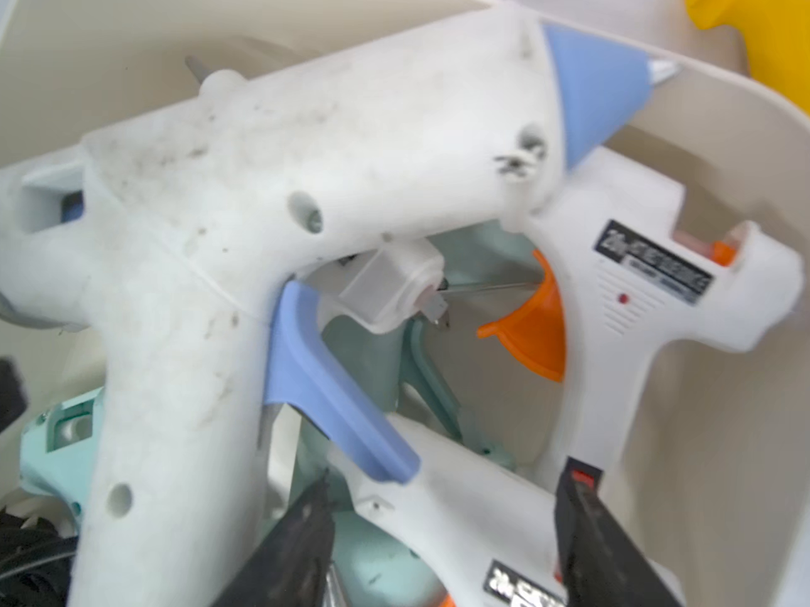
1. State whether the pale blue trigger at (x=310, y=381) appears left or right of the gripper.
Left.
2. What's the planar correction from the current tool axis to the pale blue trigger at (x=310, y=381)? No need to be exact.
0.03 m left, 0.02 m up.
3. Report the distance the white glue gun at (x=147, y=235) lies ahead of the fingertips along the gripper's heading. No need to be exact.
0.02 m.
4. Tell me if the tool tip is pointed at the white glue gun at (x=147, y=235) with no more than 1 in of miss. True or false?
False.
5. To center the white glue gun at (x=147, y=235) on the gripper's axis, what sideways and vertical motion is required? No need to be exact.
0.07 m left, 0.05 m up.
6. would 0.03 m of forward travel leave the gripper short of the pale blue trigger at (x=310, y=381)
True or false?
False.
